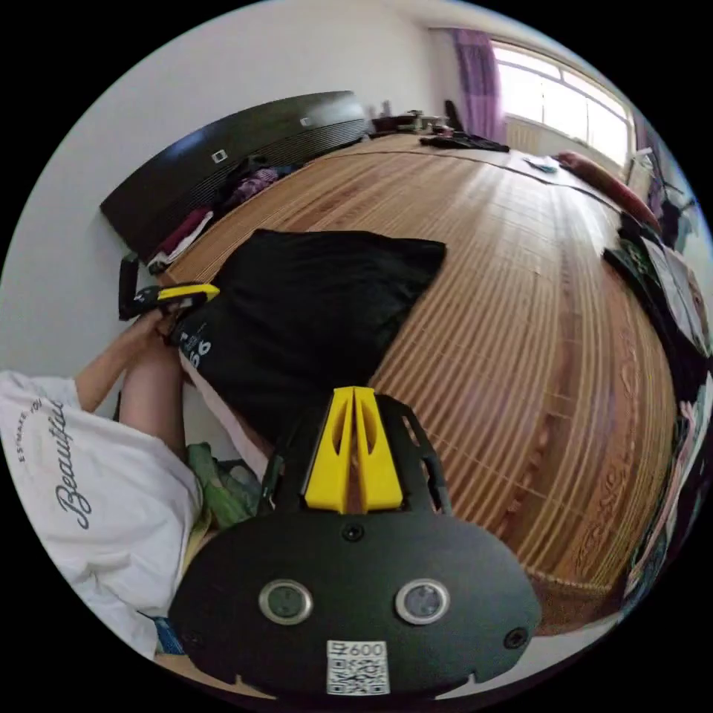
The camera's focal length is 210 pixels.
(1) At what distance from the camera does the spot at [296, 384] appear?
A) 12.0 centimetres B) 25.0 centimetres C) 17.3 centimetres D) 36.0 centimetres
Solution: B) 25.0 centimetres
(2) Give me the direct distance from the spot at [421, 345] to the spot at [229, 226].
A) 38.7 centimetres B) 92.1 centimetres C) 59.7 centimetres D) 25.1 centimetres
Solution: B) 92.1 centimetres
(3) how far away is the spot at [460, 242] from the camera in this shot
A) 65.1 centimetres B) 22.1 centimetres C) 45.4 centimetres D) 31.7 centimetres
Solution: D) 31.7 centimetres
(4) depth from camera for the spot at [258, 281]
A) 17.7 centimetres B) 8.6 centimetres C) 4.2 centimetres D) 36.6 centimetres
Solution: D) 36.6 centimetres
(5) Find the depth of the spot at [421, 345].
A) 24.2 centimetres B) 12.6 centimetres
Solution: A) 24.2 centimetres
(6) how far away is the spot at [276, 333] from the camera in this shot
A) 29.6 centimetres B) 17.4 centimetres
Solution: A) 29.6 centimetres
